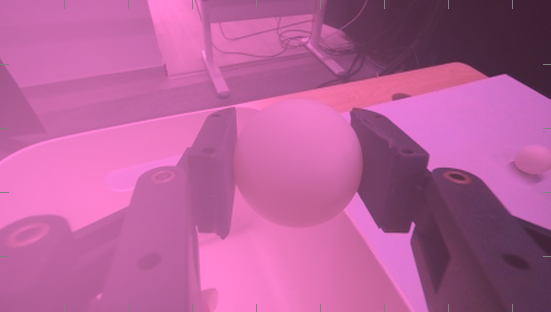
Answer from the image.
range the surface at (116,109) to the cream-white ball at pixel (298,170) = 1.685 m
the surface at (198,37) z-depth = 2.205 m
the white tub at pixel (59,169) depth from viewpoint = 0.189 m
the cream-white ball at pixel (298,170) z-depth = 0.093 m
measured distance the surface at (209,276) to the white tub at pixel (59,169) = 0.158 m
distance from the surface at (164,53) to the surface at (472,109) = 1.968 m
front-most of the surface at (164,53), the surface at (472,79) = the surface at (472,79)
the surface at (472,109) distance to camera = 0.494 m
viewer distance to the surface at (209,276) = 0.271 m
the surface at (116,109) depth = 1.515 m
